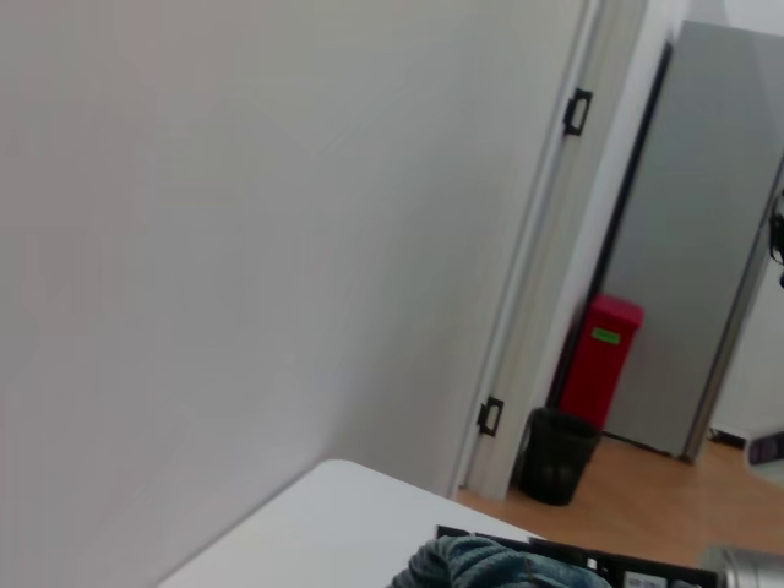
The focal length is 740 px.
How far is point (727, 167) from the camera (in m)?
2.798
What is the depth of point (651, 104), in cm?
282.6
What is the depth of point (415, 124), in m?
0.735
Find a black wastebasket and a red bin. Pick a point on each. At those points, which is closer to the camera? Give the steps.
Black wastebasket: at (561, 441), depth ≈ 240.8 cm
Red bin: at (614, 319), depth ≈ 292.8 cm
Depths: 240.8 < 292.8
Closer to the camera: black wastebasket
